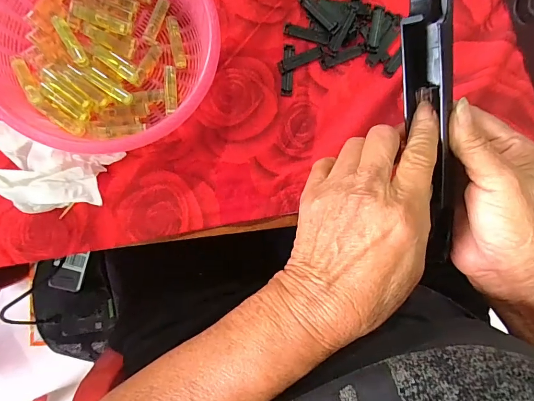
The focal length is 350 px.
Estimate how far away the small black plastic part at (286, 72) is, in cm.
31.5
